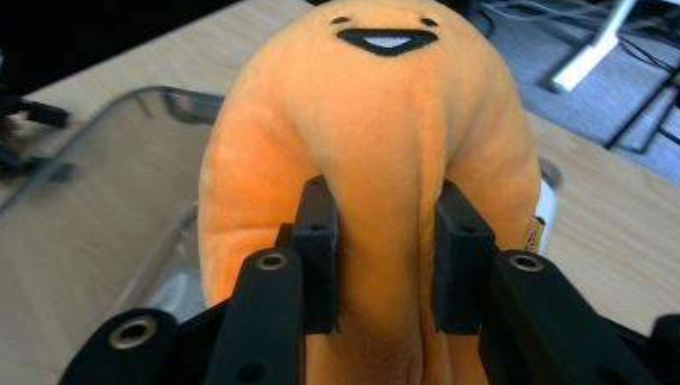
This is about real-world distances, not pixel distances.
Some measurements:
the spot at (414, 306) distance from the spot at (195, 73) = 50.8cm.
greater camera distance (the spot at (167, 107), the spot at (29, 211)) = The spot at (167, 107).
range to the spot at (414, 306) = 8.9cm.
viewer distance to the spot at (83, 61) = 67.1cm.
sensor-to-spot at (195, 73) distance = 50.6cm.
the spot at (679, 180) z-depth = 102.5cm.
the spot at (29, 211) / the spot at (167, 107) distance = 11.7cm.
